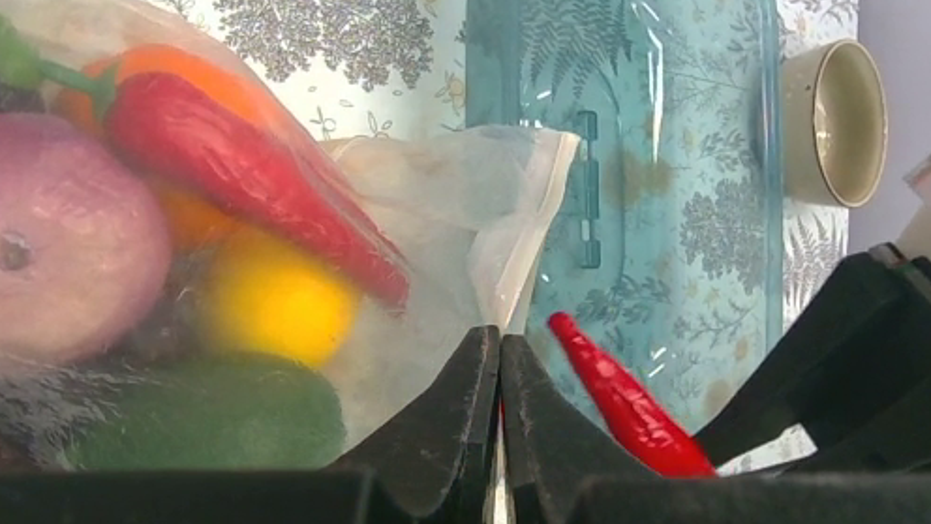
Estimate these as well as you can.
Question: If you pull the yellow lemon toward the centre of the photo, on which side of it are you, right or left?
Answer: right

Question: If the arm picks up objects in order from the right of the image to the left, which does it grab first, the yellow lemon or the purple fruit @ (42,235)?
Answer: the yellow lemon

